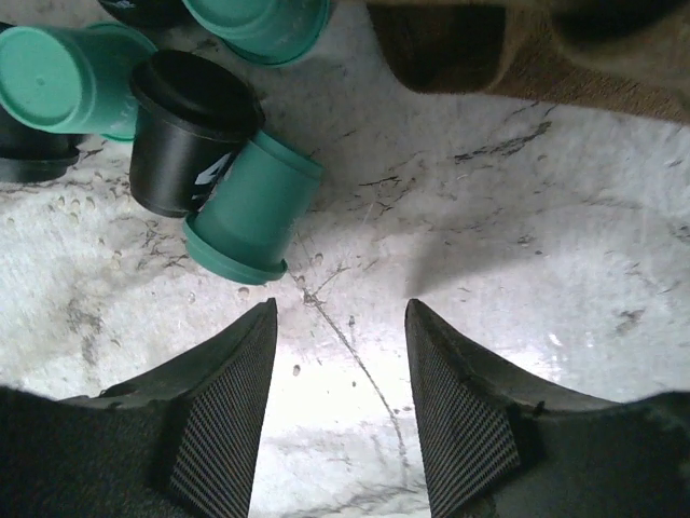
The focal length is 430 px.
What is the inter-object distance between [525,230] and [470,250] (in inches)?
0.76

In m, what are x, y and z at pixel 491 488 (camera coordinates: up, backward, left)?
(-0.036, -0.067, -0.023)

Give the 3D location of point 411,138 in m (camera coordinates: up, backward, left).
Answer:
(0.040, -0.138, -0.021)

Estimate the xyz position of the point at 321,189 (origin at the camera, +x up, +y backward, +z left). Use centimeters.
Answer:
(2.5, -14.8, 0.9)

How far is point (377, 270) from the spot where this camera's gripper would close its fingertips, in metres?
0.024

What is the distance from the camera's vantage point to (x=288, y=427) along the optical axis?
19.1cm

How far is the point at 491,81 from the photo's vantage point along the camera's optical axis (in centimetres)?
10.9

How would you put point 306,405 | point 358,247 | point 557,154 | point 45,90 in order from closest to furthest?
1. point 45,90
2. point 557,154
3. point 358,247
4. point 306,405

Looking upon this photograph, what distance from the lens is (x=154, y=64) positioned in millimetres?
112

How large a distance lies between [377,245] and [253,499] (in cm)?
15.0

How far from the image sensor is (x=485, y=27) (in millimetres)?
114

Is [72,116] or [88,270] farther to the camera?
[88,270]

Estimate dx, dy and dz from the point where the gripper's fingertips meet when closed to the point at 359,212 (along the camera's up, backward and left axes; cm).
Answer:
(3.5, 0.0, -1.0)

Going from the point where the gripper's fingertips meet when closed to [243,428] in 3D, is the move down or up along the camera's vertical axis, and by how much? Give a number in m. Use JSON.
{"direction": "down", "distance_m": 0.022}

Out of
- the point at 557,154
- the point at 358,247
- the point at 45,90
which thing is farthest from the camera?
the point at 358,247

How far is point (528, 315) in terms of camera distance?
0.510 ft

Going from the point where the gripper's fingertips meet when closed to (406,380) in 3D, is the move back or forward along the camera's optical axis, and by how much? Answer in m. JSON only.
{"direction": "forward", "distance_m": 0.024}

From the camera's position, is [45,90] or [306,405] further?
[306,405]

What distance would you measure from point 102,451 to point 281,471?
0.172m

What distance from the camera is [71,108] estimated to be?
10.8 centimetres

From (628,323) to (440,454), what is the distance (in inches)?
3.99

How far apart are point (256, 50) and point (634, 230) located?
0.430ft

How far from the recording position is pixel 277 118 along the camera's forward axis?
0.141 meters

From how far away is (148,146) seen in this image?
0.401 feet

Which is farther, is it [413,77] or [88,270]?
[88,270]

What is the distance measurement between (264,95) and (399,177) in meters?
0.052

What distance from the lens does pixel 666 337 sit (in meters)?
0.152
